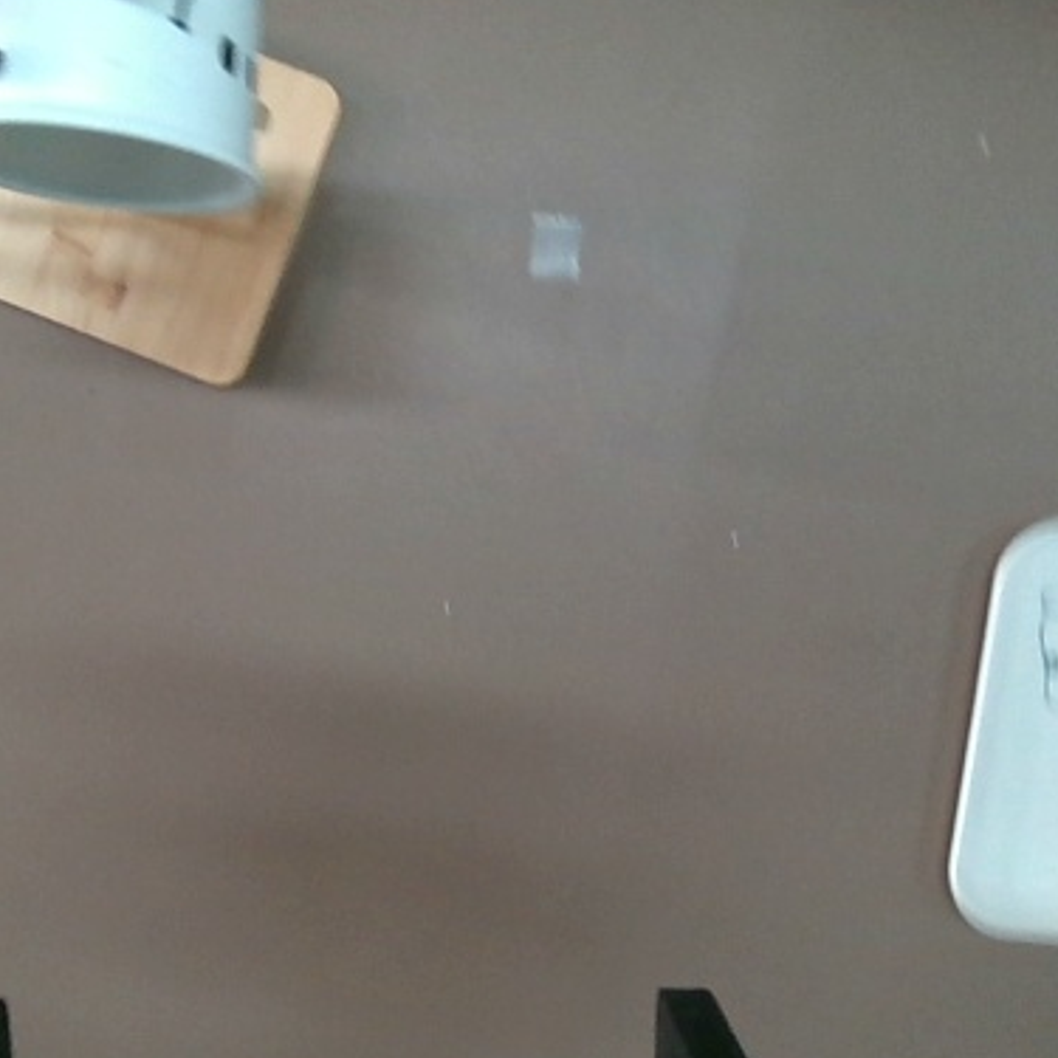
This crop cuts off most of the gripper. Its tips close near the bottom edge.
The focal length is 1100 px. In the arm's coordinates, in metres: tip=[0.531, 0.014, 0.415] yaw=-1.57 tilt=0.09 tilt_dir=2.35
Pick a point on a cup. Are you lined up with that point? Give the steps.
Cup: at (91, 43)
Spot straight below the gripper: (442, 600)
Offset right in the image ≈ -0.076 m
Offset up in the image ≈ 0.186 m
Image right, in the arm's axes = (cos(yaw), sin(yaw)) = (cos(-1.57), sin(-1.57)) = (0.001, -1.000)
Image up, in the arm's axes = (-sin(yaw), cos(yaw)) = (1.000, 0.001)
Move = offset right * image right + offset up * image up = -0.076 * (0.001, -1.000) + 0.186 * (1.000, 0.001) = (0.186, 0.076) m
Goal = tip + move = (0.531, 0.014) + (0.186, 0.076) = (0.717, 0.090) m
Distance to move = sqrt(0.186^2 + 0.076^2) = 0.201 m
Lined up (within 0.02 m)? 0.201 >= 0.02, so no
